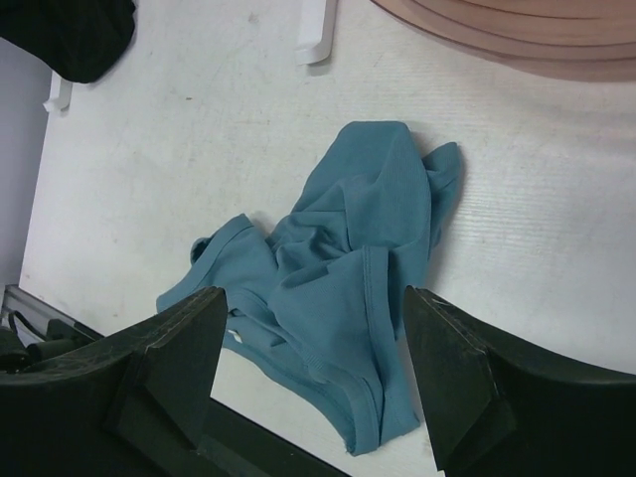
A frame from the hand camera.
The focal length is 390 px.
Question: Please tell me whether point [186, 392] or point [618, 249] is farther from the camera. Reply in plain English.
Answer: It's point [618, 249].

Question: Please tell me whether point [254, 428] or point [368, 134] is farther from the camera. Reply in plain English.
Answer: It's point [254, 428].

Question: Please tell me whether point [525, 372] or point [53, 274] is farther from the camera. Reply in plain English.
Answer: It's point [53, 274].

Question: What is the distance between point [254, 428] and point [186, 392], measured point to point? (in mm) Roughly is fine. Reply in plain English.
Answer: Around 341 millimetres, point to point.

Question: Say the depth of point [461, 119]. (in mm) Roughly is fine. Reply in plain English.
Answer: Approximately 320 millimetres.

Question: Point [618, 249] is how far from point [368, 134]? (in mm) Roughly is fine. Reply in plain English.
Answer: Estimated: 205 millimetres.

